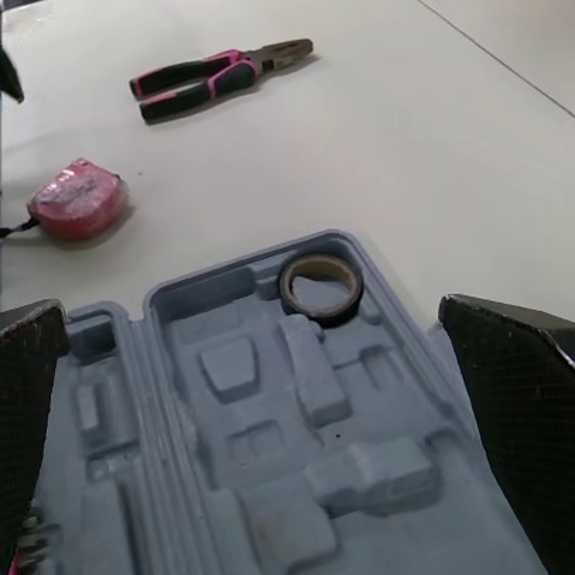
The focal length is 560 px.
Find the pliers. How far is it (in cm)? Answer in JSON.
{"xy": [226, 72], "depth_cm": 43.7}
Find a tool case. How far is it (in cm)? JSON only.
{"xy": [249, 455], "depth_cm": 24.2}
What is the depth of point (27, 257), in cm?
36.4
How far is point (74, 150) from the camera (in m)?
0.43
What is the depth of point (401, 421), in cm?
23.9
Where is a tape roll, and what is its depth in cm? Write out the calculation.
Location: (318, 267)
Opposite edges: (282, 274), (358, 302)
Size in pixels = √((358 - 282)² + (302 - 274)²) = 81 px
Actual size ≈ 4.3 cm
Distance = focal length · actual size / size in pixels = 560 · 4.3 / 81 = 29.7 cm
